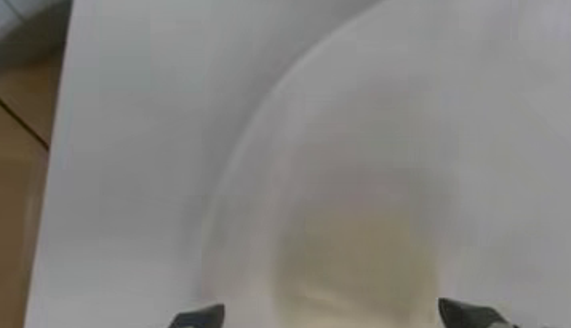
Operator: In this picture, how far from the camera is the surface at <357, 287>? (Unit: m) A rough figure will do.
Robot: 0.26
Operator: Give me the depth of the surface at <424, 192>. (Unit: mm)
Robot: 265
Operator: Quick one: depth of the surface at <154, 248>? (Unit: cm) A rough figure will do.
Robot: 25
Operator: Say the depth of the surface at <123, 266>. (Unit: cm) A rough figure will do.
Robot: 25
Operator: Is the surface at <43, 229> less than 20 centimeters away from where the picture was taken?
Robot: No.
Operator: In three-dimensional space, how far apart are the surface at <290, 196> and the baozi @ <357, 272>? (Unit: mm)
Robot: 52
